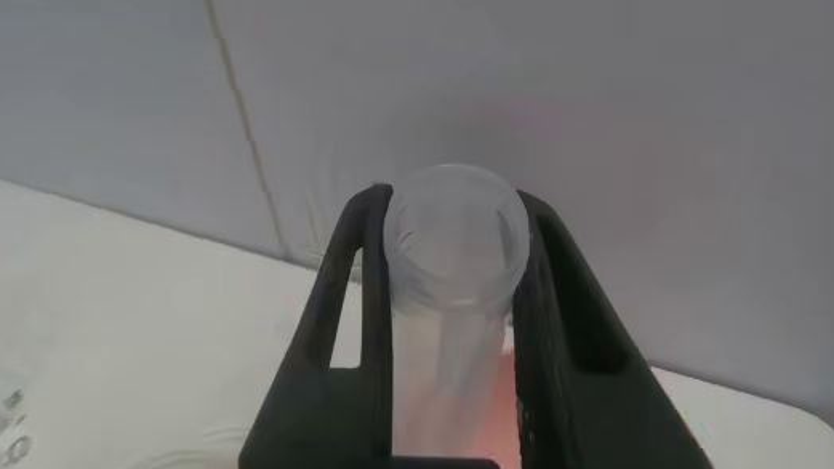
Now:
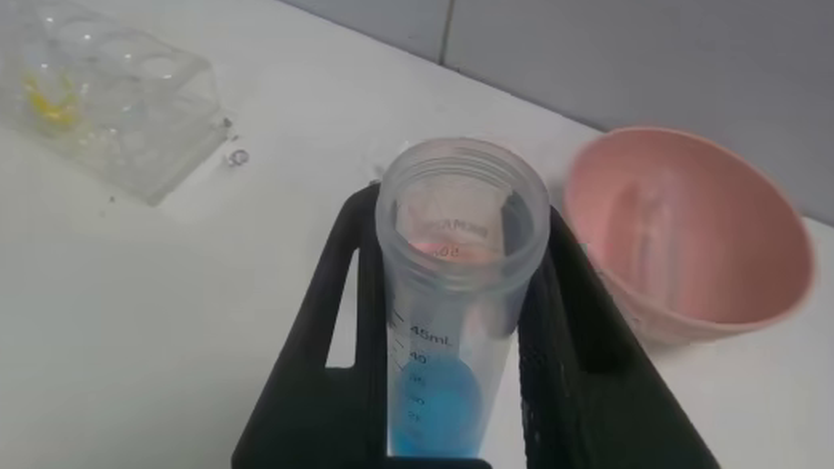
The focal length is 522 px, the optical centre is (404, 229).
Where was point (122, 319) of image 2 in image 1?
out of view
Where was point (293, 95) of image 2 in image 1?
[105, 337]
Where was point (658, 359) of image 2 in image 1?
out of view
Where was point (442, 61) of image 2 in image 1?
[287, 256]
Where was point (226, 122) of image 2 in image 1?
[15, 397]
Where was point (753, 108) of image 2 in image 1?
[629, 284]
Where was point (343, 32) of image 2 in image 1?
[180, 238]
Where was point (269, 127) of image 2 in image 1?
[67, 391]
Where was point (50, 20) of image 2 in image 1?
out of view
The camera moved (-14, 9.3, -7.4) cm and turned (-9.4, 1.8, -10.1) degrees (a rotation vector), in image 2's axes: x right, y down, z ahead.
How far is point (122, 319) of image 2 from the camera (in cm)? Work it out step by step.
In image 1: out of view, so can't triangulate
Depth ≈ 31.6 cm
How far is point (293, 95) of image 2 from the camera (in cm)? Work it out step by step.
In image 1: (105, 337)
Lens distortion: small
Without the rotation = (105, 337) rotated by (9.4, -1.8, 10.1) degrees = (80, 196)
Disparity in x = 80 − 293 = -213 px
Pixels from centre = 80 − 404 = -324 px
Depth = (focal length × move right − pixels from centre × move ahead) ÷ disparity = (522 × (-14) − (-324) × (-7.4)) ÷ (-213) = (-7308 − 2397.6) ÷ (-213) = -9705.6 ÷ (-213) = 45.6 cm
